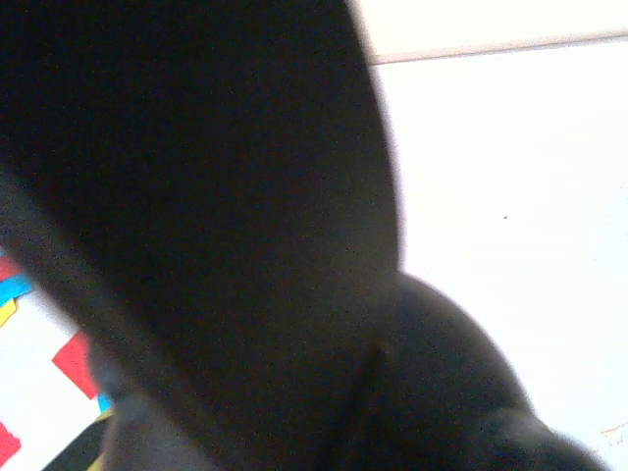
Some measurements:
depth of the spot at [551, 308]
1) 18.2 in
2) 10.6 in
2
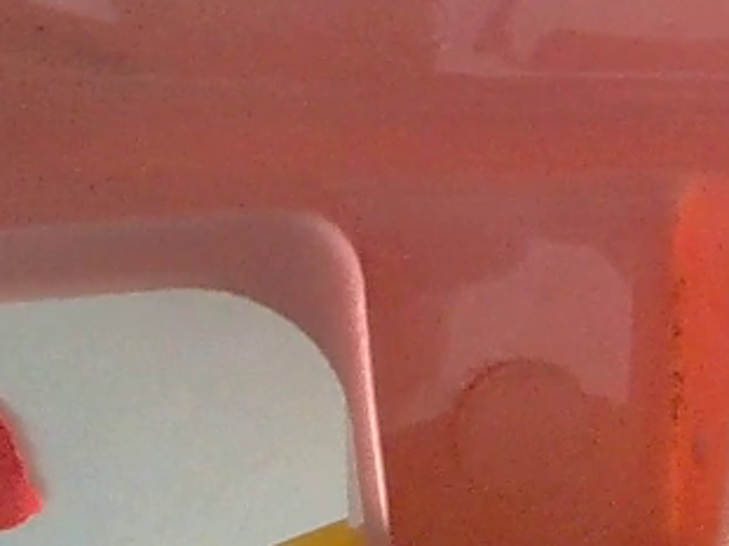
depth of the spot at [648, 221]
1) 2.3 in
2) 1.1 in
1
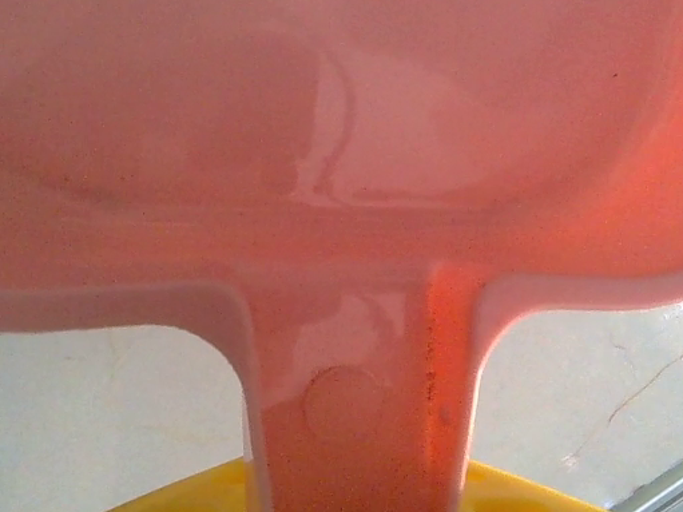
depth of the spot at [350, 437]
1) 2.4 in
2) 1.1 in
1
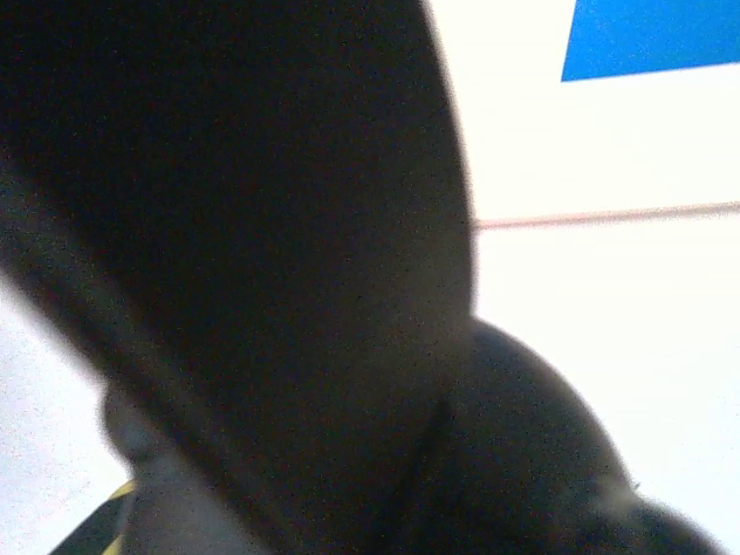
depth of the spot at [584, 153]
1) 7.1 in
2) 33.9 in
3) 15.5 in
3
